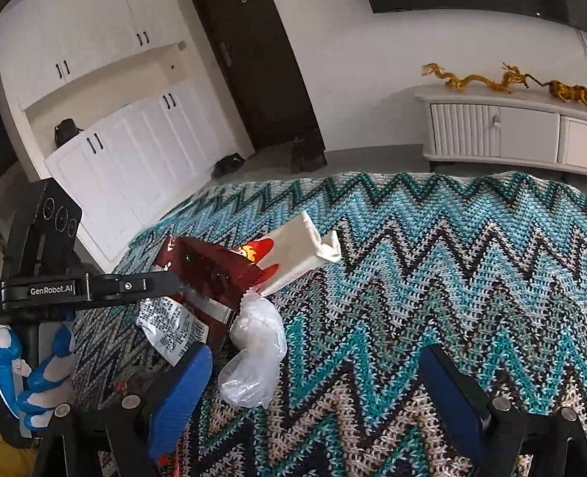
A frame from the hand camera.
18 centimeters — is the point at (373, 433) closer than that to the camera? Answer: Yes
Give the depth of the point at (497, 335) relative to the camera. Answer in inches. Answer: It's about 4.4 inches away.
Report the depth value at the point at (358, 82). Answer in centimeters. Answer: Looks like 121.9 centimeters.
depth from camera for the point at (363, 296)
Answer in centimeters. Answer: Approximately 17.2 centimeters.
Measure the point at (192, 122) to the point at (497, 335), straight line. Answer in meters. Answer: My estimate is 2.436 meters.
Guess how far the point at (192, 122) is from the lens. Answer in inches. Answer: Approximately 81.7 inches.
